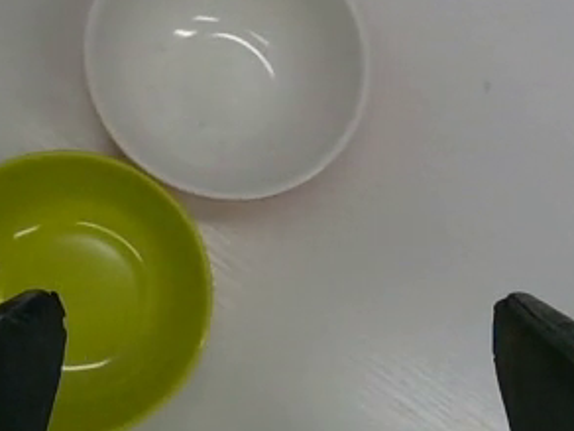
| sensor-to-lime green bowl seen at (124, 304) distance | 33.7 cm |
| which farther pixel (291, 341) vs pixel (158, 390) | Pixel (291, 341) |
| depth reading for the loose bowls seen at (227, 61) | 36.8 cm |
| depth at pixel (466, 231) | 38.0 cm |
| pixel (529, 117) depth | 39.3 cm |
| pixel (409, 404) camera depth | 36.3 cm |
